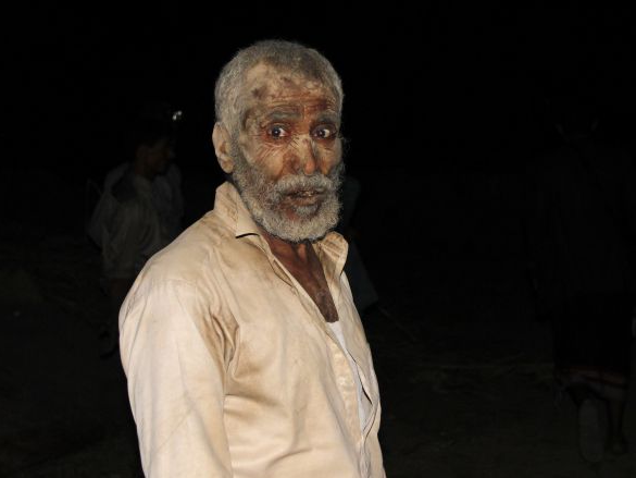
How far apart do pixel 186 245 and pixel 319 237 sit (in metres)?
0.31

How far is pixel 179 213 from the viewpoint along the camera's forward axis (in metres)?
6.16

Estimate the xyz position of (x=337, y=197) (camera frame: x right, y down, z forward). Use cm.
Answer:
(4, -8, 204)

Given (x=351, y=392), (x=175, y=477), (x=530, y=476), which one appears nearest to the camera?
(x=175, y=477)

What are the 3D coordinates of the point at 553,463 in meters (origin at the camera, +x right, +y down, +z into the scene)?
(1.19, 1.13, 5.39)

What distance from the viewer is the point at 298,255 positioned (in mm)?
2115

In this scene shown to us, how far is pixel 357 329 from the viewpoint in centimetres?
209

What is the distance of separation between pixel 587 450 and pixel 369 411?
11.8ft

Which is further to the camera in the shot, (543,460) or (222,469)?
(543,460)

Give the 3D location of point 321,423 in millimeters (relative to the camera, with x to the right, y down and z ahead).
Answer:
(5, 308, 1795)

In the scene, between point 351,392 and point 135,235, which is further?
point 135,235

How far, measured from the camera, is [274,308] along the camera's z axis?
181cm

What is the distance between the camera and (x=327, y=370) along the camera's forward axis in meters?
1.85

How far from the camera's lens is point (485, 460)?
5475 mm

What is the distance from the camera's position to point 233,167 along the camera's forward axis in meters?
2.02

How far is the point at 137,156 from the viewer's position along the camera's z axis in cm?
564

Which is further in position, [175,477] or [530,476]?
[530,476]

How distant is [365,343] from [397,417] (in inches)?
170

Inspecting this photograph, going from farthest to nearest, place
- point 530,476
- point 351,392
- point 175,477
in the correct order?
1. point 530,476
2. point 351,392
3. point 175,477

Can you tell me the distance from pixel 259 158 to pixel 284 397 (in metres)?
0.45

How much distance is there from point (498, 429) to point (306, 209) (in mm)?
4284

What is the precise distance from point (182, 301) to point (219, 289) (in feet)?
0.28

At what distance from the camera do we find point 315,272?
216 cm
